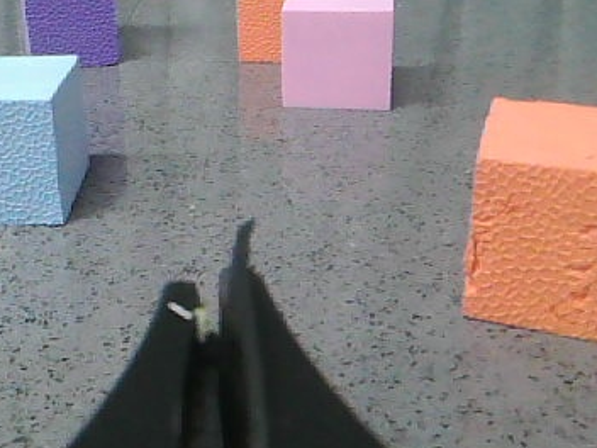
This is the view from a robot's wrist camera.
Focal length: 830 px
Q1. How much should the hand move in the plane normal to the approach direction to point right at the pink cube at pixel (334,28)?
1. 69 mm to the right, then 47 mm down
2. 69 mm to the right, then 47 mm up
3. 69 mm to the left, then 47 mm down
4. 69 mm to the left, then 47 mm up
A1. 1

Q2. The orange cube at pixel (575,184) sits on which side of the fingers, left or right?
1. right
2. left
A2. 1

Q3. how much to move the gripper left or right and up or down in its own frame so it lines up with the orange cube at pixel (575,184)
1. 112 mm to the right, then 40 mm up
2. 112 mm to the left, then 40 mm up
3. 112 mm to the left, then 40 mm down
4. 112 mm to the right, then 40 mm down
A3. 4

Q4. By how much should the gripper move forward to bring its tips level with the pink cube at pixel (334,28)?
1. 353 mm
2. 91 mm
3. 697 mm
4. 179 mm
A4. 1

